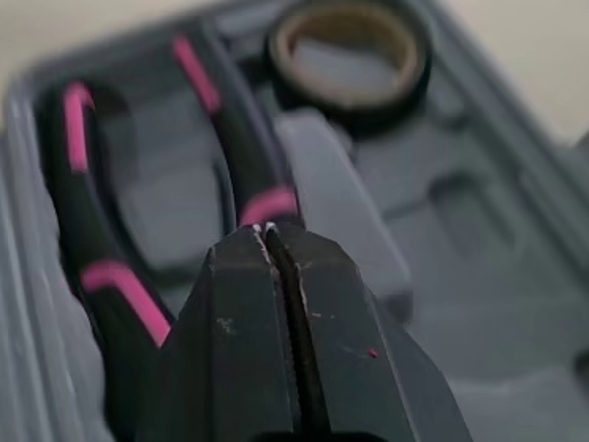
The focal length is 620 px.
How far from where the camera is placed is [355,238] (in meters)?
0.14

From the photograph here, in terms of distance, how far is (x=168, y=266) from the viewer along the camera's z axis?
148 mm

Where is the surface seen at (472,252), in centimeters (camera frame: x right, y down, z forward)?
(4.0, 0.7, 14.7)

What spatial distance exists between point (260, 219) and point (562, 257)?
0.07 metres

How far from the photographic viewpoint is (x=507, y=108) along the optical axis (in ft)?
0.51

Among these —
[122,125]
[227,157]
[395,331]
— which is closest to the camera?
[395,331]

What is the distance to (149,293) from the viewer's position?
13.5 cm

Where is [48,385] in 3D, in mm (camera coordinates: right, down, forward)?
(-51, 34, 125)

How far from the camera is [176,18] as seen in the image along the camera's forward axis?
168mm

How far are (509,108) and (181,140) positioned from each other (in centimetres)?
8.3

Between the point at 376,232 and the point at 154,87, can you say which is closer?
the point at 376,232

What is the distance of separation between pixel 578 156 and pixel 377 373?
3.96 inches

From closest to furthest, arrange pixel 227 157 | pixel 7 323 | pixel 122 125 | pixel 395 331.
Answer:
pixel 395 331
pixel 7 323
pixel 227 157
pixel 122 125

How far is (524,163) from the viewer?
5.85 inches

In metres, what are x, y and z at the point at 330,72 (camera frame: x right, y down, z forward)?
(0.009, -0.040, 0.169)

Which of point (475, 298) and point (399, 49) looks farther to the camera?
point (399, 49)

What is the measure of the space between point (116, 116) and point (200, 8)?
1.52 inches

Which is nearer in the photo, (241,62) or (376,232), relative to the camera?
(376,232)

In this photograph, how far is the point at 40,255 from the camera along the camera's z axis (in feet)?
0.47

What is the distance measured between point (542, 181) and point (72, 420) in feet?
0.37

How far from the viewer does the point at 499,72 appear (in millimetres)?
158

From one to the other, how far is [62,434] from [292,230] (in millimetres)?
70

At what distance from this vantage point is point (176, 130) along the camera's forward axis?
6.64 inches
